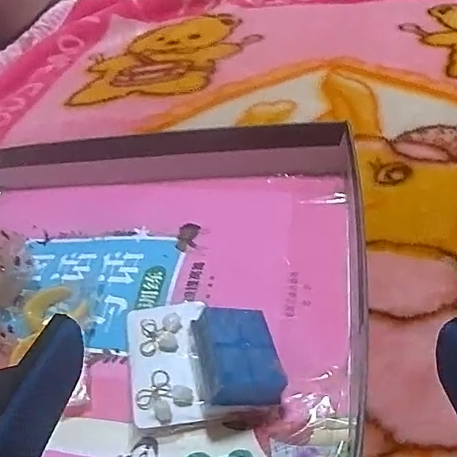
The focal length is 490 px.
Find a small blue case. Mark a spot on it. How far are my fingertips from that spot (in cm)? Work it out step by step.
Where the fingertips would meet: pixel (262, 327), depth ≈ 12.9 cm
Small blue case: pixel (239, 360), depth ≈ 18.6 cm
Forward = object depth - fingertip depth = 18.6 - 12.9 = 5.7 cm
Right of the fingertips ≈ -0.9 cm
Down from the fingertips ≈ 3.0 cm
Straight-line distance = sqrt(forward^2 + right^2 + down^2) = sqrt(5.7^2 + (-0.9)^2 + 3.0^2) = 6.5 cm
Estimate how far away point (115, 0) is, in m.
0.669
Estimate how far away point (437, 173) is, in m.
0.311
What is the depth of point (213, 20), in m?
0.594
